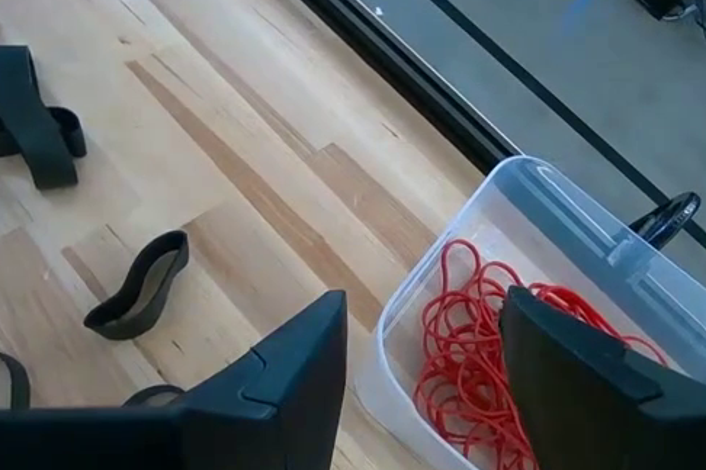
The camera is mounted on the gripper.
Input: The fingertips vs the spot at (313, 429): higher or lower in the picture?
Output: The fingertips are higher in the picture.
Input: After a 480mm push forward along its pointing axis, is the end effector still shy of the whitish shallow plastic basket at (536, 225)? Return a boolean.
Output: False
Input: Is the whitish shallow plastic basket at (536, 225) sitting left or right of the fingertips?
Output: The answer is right.
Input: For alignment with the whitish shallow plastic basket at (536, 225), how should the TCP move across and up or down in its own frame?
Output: Move 92mm to the right and 55mm down.
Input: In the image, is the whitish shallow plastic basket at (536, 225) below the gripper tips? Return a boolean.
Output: False.
